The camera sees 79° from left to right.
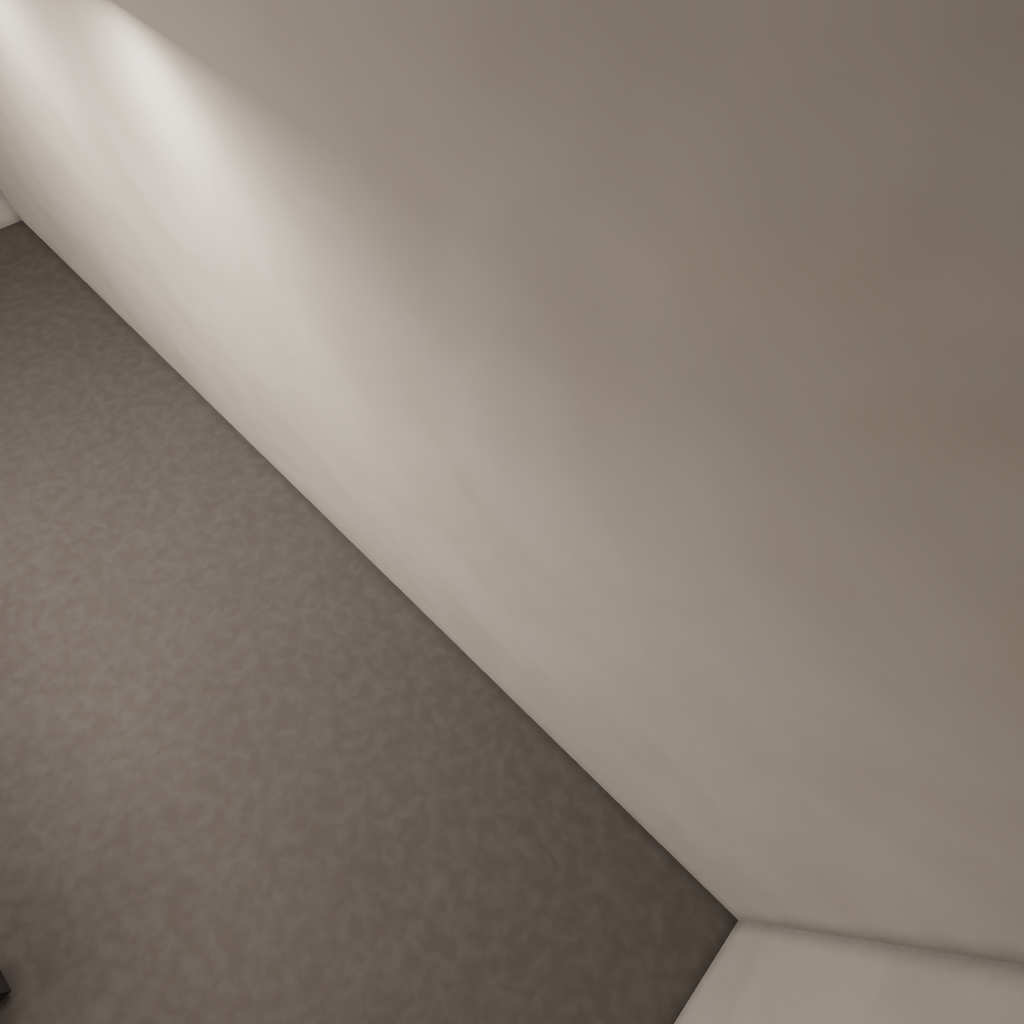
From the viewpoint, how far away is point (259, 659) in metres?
2.163

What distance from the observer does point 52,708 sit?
2.049 metres

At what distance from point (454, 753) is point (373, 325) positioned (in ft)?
4.857

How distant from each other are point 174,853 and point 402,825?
68.0cm

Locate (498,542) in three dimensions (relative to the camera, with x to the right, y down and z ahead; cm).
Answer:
(-2.8, 6.4, 128.8)

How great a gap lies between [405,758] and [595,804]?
0.632 m

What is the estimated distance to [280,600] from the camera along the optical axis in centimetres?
227.8

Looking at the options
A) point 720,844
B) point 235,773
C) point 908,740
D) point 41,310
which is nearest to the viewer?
point 908,740

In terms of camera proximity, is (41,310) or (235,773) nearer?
(235,773)

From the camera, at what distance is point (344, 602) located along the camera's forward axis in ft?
7.497

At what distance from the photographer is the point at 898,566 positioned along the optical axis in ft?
1.915

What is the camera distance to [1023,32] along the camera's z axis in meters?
0.314

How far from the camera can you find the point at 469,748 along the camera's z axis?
204.0cm

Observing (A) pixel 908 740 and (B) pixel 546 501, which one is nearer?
(A) pixel 908 740

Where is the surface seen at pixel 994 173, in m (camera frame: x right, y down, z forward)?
(0.280, -0.196, 0.356)

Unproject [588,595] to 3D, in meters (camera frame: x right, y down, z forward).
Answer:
(0.141, 0.154, 1.132)

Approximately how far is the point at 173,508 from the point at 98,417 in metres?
0.634

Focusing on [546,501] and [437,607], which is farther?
[437,607]

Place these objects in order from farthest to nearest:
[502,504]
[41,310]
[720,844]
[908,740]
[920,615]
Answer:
[41,310], [720,844], [502,504], [908,740], [920,615]

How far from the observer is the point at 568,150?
0.555 meters

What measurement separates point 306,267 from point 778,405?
35.12 inches

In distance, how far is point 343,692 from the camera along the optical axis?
6.944 ft

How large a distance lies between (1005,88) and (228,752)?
2287 millimetres
